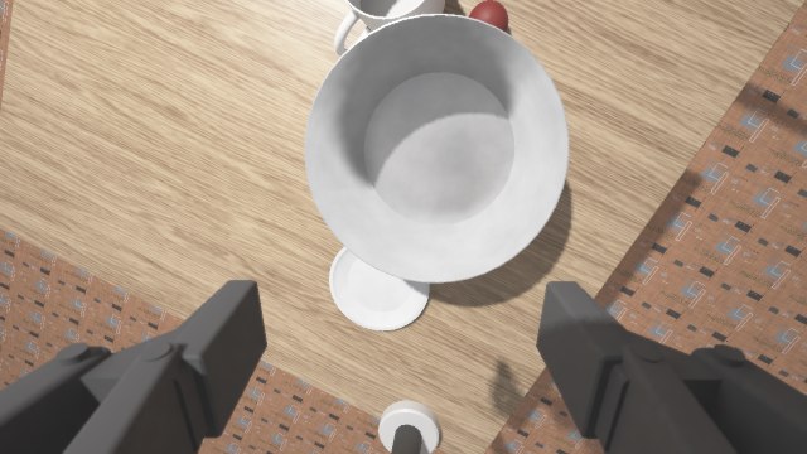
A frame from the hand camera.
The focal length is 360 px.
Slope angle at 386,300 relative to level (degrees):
0
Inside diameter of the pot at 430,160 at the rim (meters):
0.226
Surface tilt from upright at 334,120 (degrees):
10
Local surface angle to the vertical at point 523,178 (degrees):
12
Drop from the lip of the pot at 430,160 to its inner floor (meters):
0.129
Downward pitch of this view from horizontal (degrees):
74
